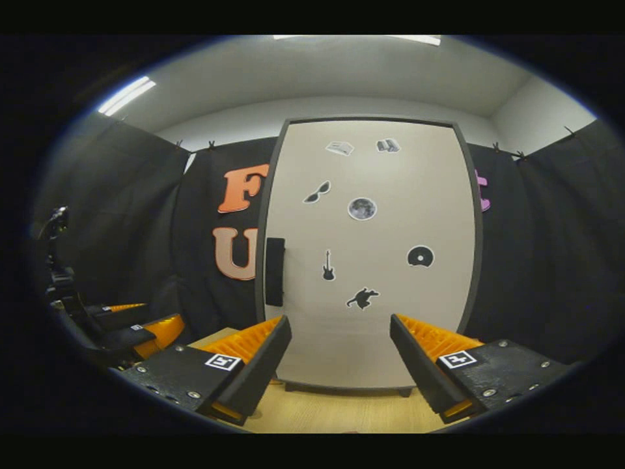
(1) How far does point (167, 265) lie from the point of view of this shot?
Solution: I'd say 84.1 cm.
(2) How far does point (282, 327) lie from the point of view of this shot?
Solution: I'd say 13.0 cm.
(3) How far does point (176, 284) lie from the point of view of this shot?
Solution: I'd say 81.2 cm.
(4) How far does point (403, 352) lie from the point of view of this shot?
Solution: I'd say 9.8 cm.
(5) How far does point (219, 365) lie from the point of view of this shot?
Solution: I'd say 6.5 cm.
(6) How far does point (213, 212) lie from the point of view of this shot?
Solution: I'd say 86.3 cm.
